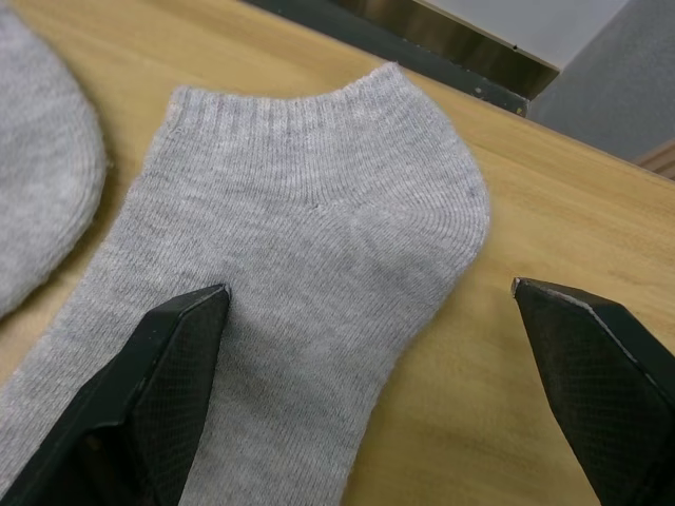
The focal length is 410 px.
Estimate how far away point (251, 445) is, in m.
0.091
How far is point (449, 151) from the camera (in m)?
0.130
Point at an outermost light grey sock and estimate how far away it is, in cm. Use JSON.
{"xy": [306, 285], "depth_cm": 10.8}
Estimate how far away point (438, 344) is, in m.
0.118
